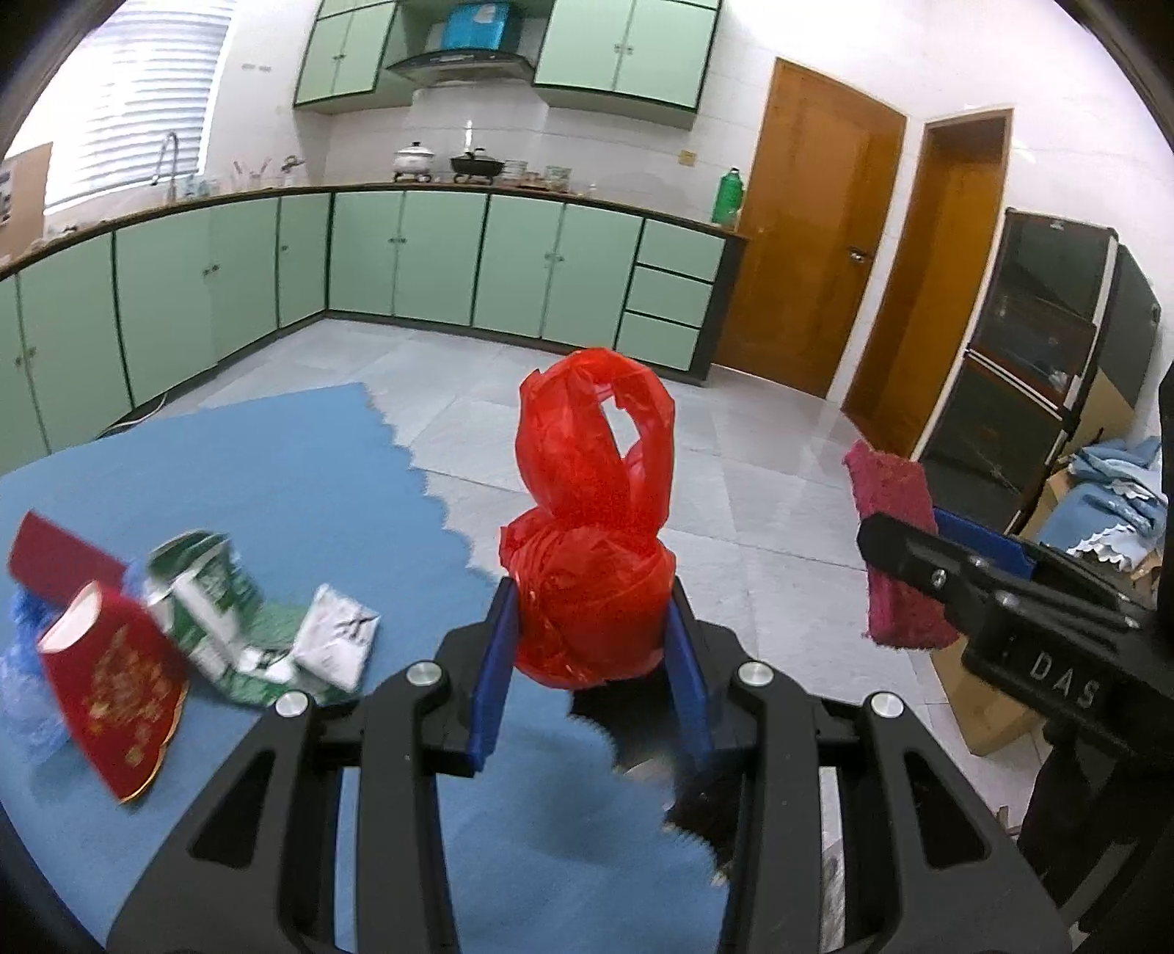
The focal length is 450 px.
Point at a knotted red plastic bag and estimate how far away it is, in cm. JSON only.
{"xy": [591, 514], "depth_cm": 11.9}
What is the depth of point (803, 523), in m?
1.338
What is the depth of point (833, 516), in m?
1.409
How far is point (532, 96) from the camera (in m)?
1.858
